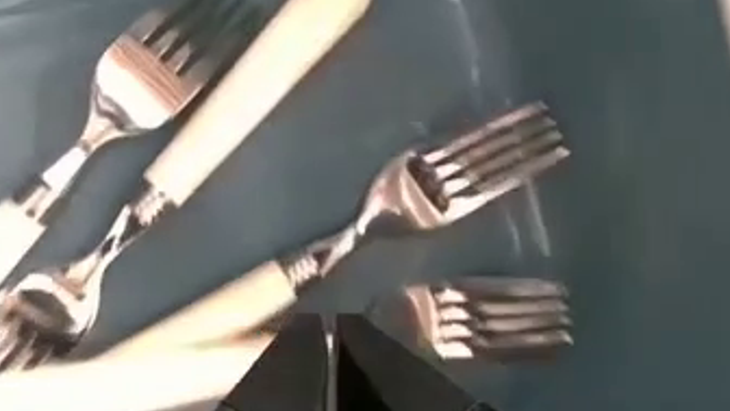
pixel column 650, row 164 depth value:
17.7 cm
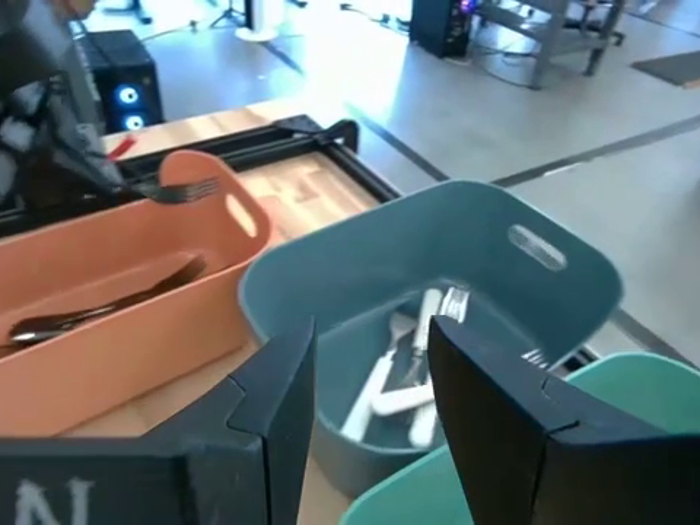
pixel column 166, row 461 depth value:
3.4 cm
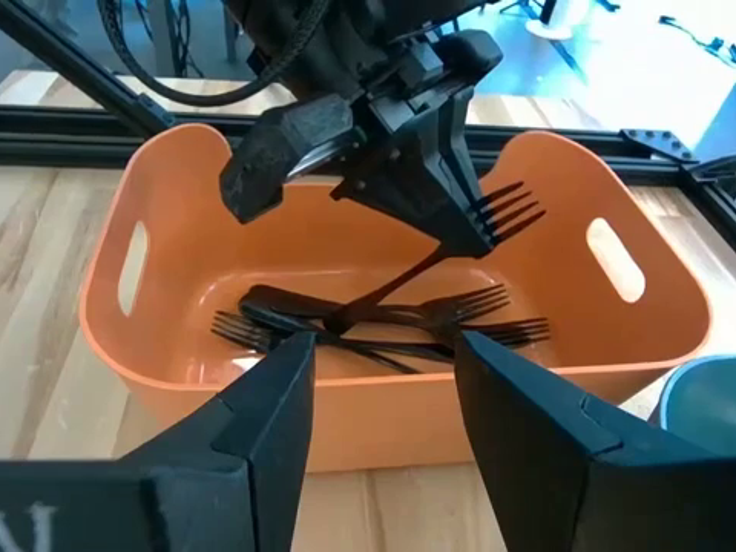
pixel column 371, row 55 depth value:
20.9 cm
